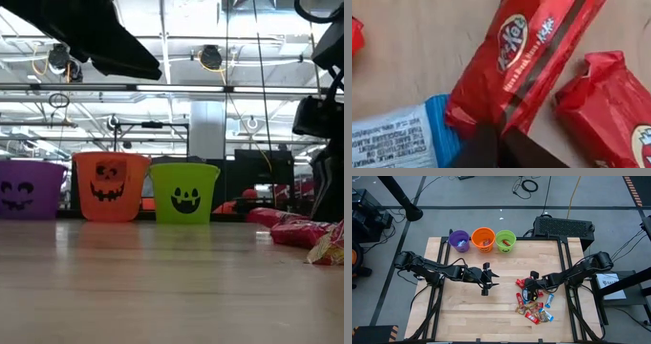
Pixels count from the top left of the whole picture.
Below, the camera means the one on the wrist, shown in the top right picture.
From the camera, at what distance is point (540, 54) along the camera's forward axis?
0.332 ft

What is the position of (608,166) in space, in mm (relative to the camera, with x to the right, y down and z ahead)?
(34, 27, 111)

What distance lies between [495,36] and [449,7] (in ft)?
0.100

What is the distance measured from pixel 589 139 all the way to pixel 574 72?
28 millimetres

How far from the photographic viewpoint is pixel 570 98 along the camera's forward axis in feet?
0.367

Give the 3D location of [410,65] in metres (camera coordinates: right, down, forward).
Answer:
(-0.034, -0.007, 0.119)

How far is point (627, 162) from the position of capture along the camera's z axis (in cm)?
10.8

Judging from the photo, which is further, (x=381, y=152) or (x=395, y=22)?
(x=395, y=22)

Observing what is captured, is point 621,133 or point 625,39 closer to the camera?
point 621,133

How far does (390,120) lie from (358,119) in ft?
0.053

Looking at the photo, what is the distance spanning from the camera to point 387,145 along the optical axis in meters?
0.102

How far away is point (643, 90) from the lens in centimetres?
12.0

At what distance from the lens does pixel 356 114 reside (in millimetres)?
113

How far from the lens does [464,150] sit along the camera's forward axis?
0.268 ft

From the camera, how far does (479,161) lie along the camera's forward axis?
7.6cm

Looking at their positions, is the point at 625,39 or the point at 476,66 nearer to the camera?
the point at 476,66

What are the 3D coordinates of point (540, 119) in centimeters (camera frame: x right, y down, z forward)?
(1.4, 1.3, 12.1)

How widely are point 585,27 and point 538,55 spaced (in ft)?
0.059

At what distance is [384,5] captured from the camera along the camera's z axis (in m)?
0.124

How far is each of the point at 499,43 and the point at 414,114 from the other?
3.6 centimetres
